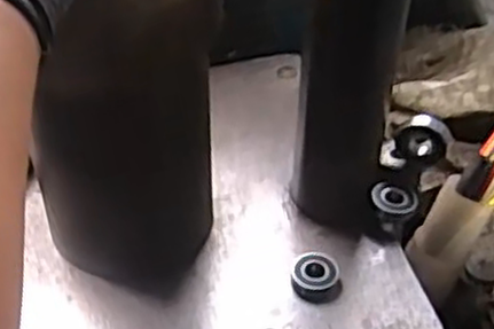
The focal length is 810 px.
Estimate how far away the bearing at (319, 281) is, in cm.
59.5
